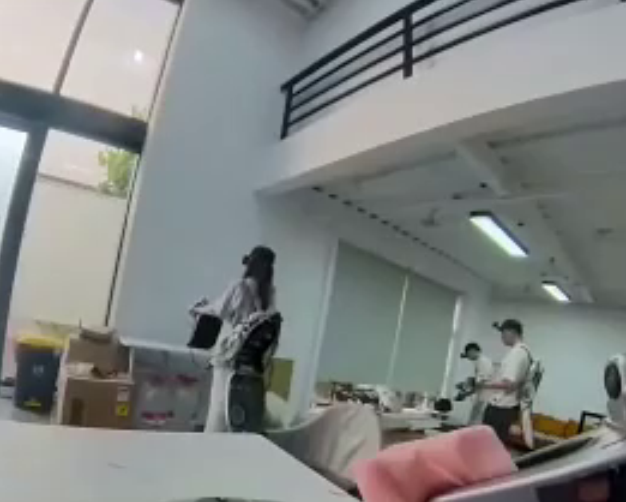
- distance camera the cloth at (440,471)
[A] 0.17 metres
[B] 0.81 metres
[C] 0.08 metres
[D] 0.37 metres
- A
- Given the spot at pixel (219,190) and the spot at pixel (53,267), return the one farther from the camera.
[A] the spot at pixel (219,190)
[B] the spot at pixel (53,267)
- A
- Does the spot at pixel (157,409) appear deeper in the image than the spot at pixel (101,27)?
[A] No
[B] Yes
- A
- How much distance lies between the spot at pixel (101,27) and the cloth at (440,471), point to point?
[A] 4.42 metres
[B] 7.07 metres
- A
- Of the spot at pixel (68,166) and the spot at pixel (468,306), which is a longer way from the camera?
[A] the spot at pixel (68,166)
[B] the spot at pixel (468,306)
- B
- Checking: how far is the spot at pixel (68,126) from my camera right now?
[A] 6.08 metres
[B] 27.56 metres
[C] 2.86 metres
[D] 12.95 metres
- C
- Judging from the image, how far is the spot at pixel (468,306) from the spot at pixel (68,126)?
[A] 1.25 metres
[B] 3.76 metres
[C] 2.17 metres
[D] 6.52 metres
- D
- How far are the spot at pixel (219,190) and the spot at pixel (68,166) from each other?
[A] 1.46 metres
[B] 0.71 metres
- A
